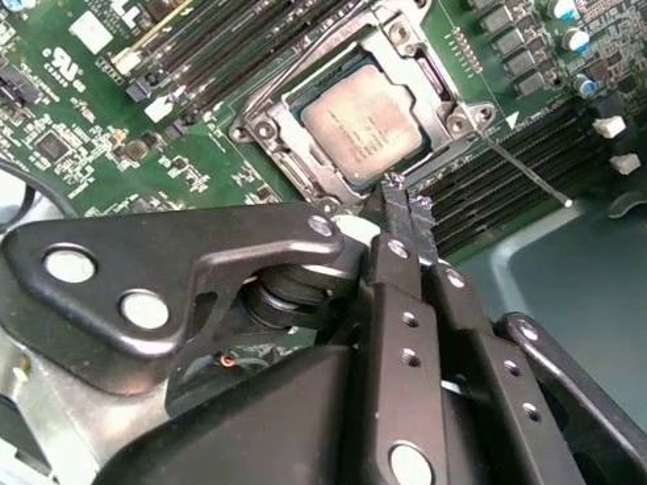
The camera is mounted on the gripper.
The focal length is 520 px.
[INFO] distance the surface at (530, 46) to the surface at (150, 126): 17 centimeters.
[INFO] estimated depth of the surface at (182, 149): 24 centimeters.
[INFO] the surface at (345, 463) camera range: 6 centimeters.
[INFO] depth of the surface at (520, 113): 23 centimeters.
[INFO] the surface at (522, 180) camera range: 24 centimeters.
